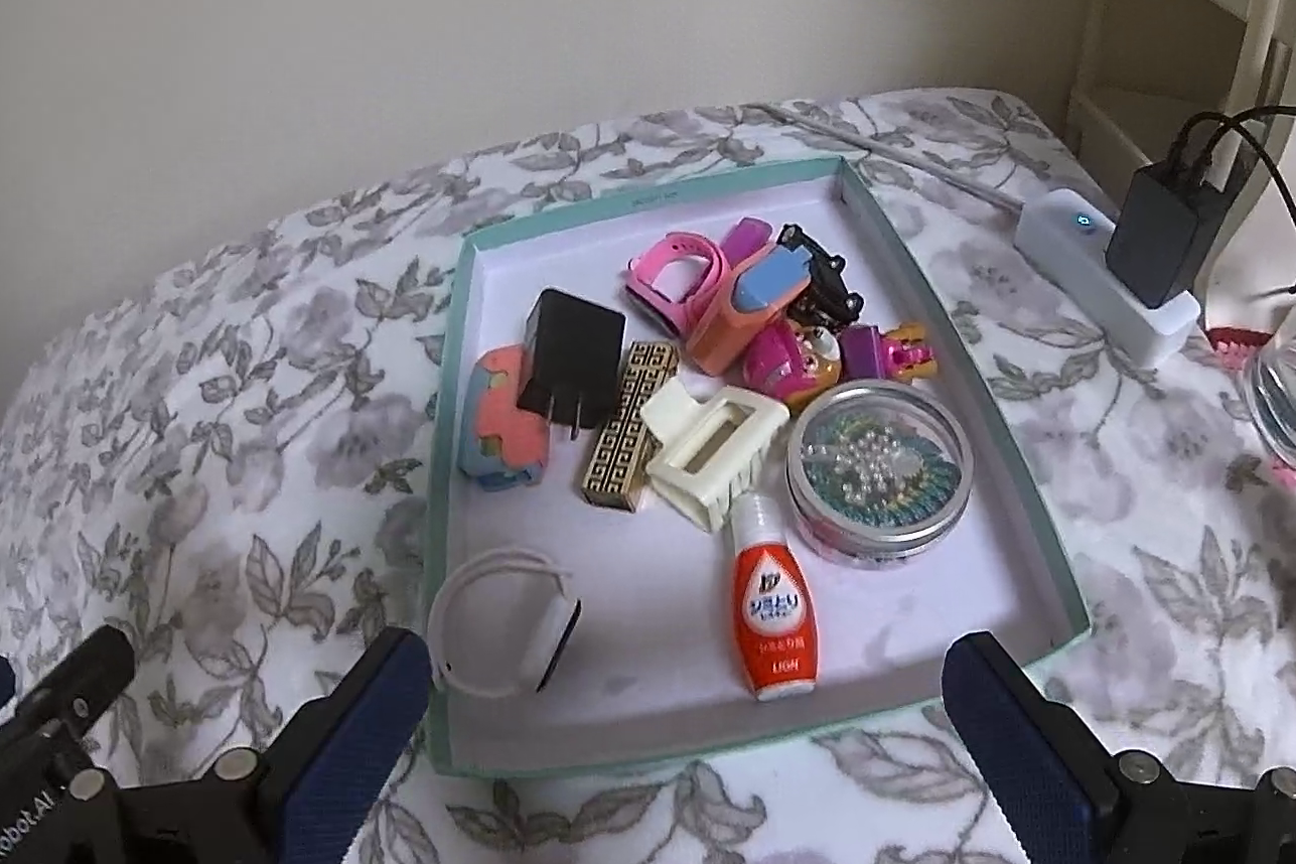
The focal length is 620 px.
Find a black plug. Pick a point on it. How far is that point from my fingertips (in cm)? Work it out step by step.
Where the fingertips would meet: at (687, 622), depth ≈ 12.9 cm
Black plug: at (569, 349), depth ≈ 25.6 cm
Ahead = object depth − fingertip depth = 25.6 − 12.9 = 12.7 cm
Right of the fingertips ≈ -4.8 cm
Down from the fingertips ≈ -7.9 cm
Total distance = √(ahead² + right² + down²) = √(12.7² + (-4.8)² + (-7.9)²) = 15.7 cm
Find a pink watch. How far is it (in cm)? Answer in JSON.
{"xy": [677, 272], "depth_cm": 32.3}
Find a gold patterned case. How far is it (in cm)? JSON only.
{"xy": [631, 422], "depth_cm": 25.3}
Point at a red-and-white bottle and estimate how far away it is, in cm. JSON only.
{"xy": [771, 618], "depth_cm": 19.6}
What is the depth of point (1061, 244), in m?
0.273
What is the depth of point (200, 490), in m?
0.301
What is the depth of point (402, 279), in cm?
36.7
